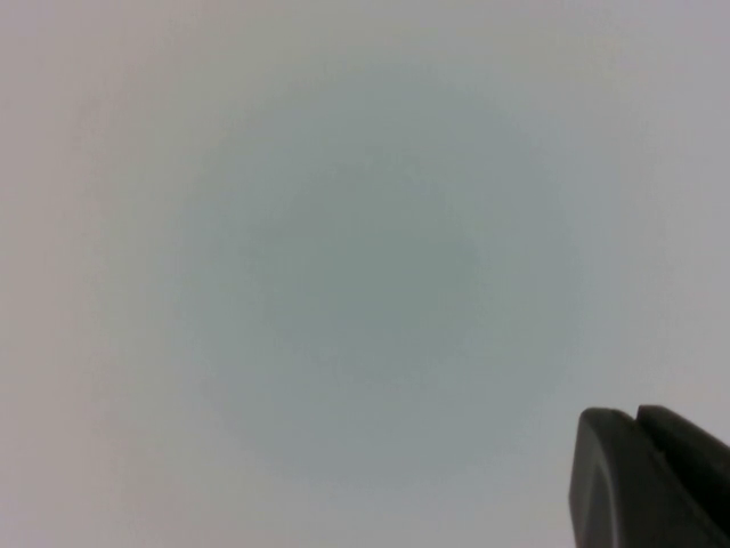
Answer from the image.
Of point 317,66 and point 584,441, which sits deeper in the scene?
The more distant is point 317,66.
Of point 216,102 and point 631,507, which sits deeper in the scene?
The more distant is point 216,102.
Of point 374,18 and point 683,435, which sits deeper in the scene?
The more distant is point 374,18.
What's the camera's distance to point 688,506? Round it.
Depth: 0.08 m.
